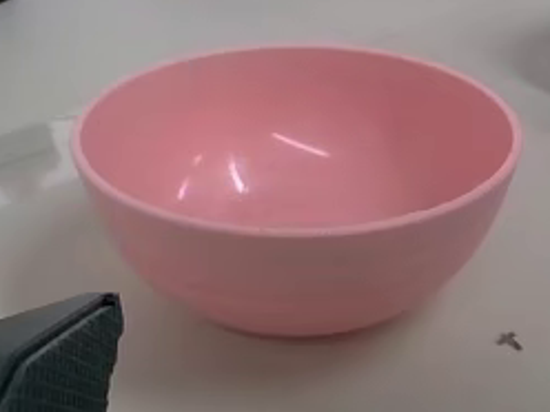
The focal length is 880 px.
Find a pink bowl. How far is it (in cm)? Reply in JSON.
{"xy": [293, 189], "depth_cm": 32.6}
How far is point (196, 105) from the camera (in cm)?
31.7
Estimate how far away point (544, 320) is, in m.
0.273
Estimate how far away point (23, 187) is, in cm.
35.8
